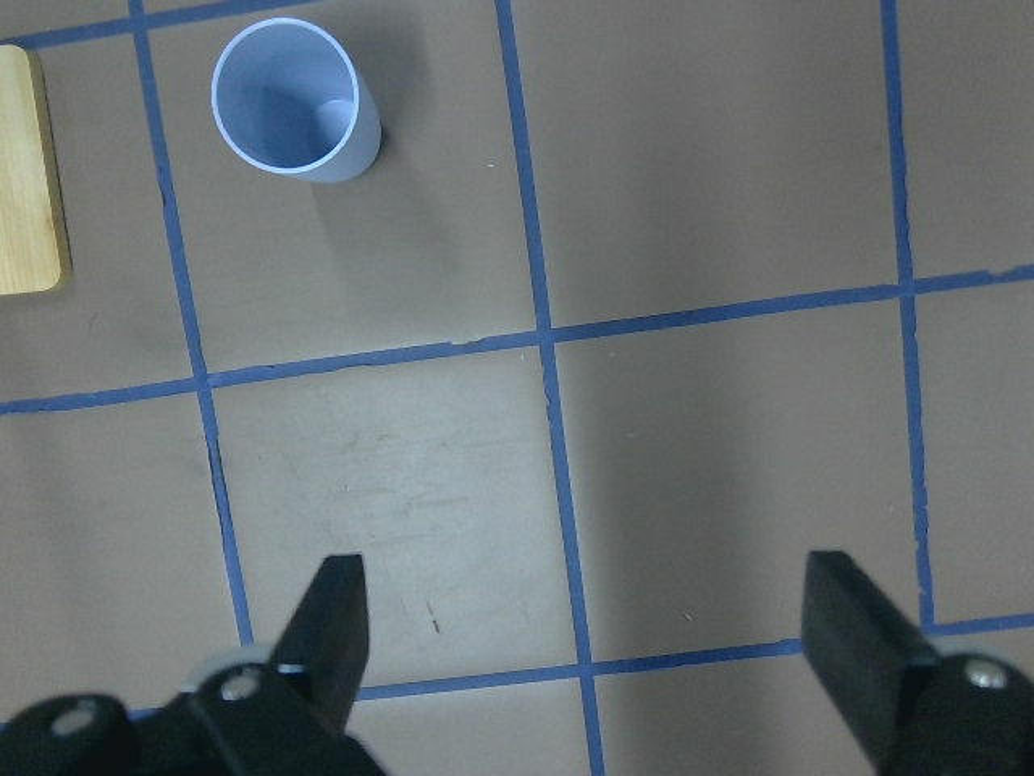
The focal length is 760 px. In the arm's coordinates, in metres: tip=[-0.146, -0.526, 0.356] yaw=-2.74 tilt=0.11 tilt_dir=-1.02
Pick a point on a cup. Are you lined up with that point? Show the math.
Cup: at (293, 104)
Spot straight below the gripper: (568, 392)
Gap right in the image ≈ -0.171 m
Gap up in the image ≈ 0.184 m
Image right, in the arm's axes = (cos(yaw), sin(yaw)) = (cos(-2.74), sin(-2.74)) = (-0.920, -0.391)
Image up, in the arm's axes = (-sin(yaw), cos(yaw)) = (0.391, -0.920)
Move = gap right × image right + gap up × image up = -0.171 × (-0.920, -0.391) + 0.184 × (0.391, -0.920) = (0.229, -0.102) m
Goal = tip + move = (-0.146, -0.526) + (0.229, -0.102) = (0.083, -0.628) m
Length of the move = √(0.229² + (-0.102)²) = 0.251 m
Lined up (within 0.02 m)? 0.251 ≥ 0.02, so no
